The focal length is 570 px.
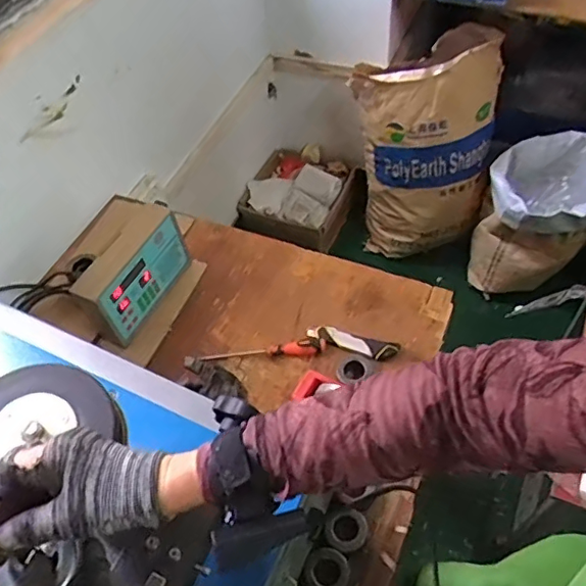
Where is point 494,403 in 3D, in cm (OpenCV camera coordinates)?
(12.6, 6.9, 35.8)

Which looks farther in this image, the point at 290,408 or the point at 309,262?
the point at 309,262

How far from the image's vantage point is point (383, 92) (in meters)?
1.506

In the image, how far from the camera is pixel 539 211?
1634 mm

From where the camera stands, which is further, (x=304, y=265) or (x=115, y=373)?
(x=304, y=265)

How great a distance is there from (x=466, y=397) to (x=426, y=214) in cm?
145.9

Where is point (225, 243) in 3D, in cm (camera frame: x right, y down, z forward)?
(-13.7, -10.0, 116.1)

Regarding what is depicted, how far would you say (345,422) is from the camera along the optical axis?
1.310 ft

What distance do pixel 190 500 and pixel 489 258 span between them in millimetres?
1520

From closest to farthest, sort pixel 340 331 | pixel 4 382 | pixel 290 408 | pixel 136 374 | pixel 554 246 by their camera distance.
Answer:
pixel 290 408 < pixel 4 382 < pixel 136 374 < pixel 340 331 < pixel 554 246

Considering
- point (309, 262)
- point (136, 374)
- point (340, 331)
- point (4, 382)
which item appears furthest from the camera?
point (309, 262)

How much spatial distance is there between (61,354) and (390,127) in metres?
1.106

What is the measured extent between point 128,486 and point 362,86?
1.343 metres

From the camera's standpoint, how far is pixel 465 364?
15.11 inches

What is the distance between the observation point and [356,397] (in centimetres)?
40.3

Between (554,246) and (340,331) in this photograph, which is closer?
(340,331)

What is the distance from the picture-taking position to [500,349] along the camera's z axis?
1.240ft

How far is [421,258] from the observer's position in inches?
72.26

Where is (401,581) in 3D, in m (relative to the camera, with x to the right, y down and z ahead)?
(0.229, 0.609, 1.213)

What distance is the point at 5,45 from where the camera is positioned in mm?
966

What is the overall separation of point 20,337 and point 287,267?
1.677 feet

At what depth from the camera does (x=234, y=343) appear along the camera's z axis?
3.438ft

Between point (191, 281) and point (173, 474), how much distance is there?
72.9 cm
